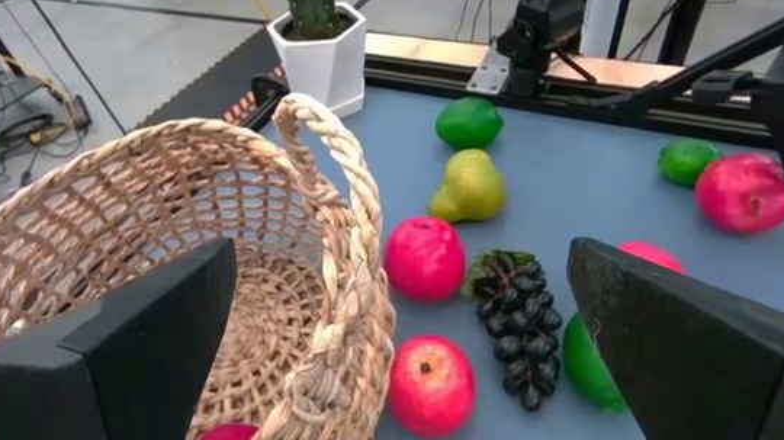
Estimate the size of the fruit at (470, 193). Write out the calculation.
True size ≈ 7.8 cm
Edges: (459, 219), (487, 156)
Size in the image = √((487 - 459)² + (219 - 156)²) = 69 px
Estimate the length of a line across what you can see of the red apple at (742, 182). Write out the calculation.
True size ≈ 7.8 cm
Edges: (734, 155), (759, 231)
Size in the image = √((759 - 734)² + (231 - 155)²) = 80 px
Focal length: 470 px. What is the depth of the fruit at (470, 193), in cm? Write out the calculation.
Distance from the camera = focal length · true size / size in the image = 470 · 7.8 / 69 = 53.1 cm
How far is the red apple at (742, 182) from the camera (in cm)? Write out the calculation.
Distance from the camera = focal length · true size / size in the image = 470 · 7.8 / 80 = 45.8 cm
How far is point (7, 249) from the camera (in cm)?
34.1
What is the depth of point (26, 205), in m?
0.319
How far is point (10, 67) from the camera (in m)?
2.754
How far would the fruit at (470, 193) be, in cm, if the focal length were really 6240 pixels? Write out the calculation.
Distance from the camera = focal length · true size / size in the image = 6240 · 7.8 / 69 = 705.4 cm
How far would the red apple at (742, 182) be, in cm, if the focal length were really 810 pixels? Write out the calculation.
Distance from the camera = focal length · true size / size in the image = 810 · 7.8 / 80 = 79.0 cm
